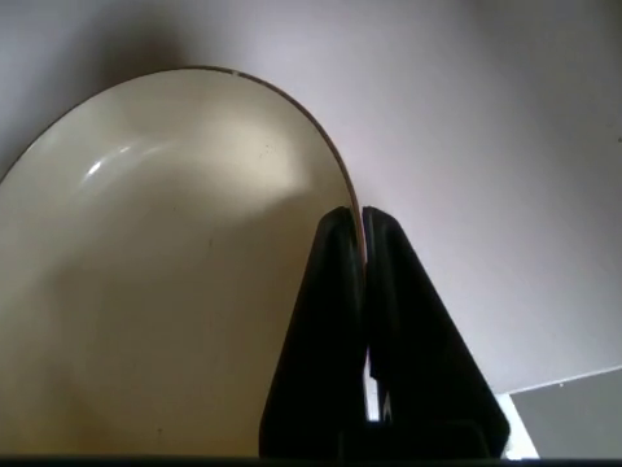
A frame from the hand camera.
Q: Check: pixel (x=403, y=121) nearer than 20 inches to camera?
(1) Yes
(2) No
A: 1
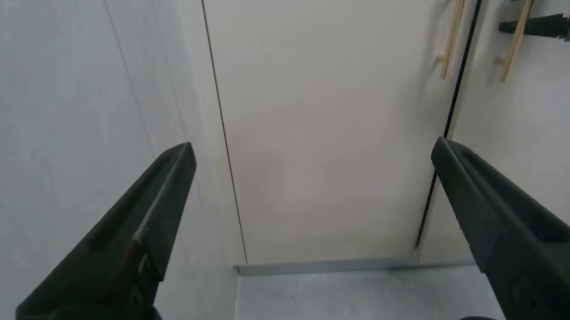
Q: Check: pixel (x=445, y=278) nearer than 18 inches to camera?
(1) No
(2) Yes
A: 1
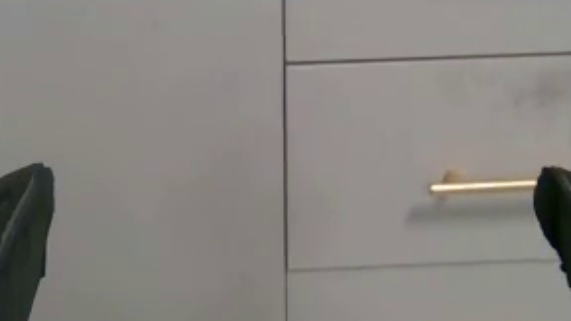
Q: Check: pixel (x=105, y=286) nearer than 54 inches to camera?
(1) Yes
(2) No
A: 1
